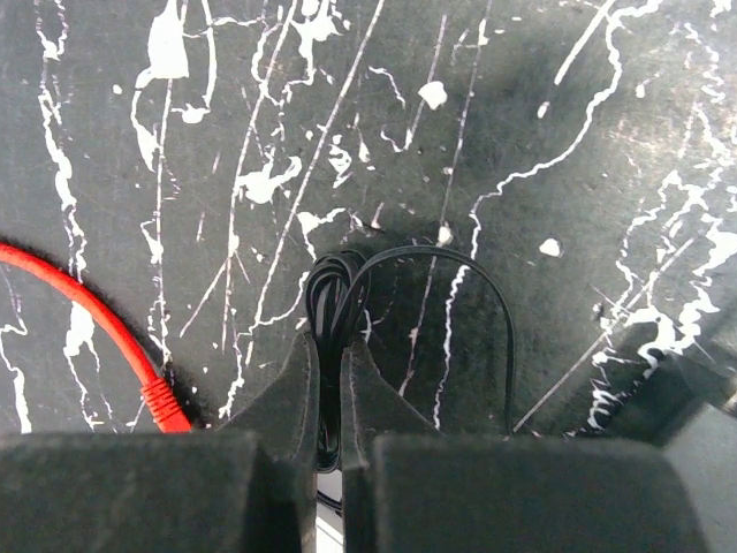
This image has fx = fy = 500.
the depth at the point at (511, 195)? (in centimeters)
I'd estimate 12.9 centimeters.
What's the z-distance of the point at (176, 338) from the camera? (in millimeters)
173 millimeters.
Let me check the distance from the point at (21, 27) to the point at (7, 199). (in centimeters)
roughly 6.1 centimeters
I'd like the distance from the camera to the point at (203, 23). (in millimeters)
Looks like 138 millimeters.
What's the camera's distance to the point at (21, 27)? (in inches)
That's 6.1 inches.
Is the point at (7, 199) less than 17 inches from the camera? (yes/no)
yes
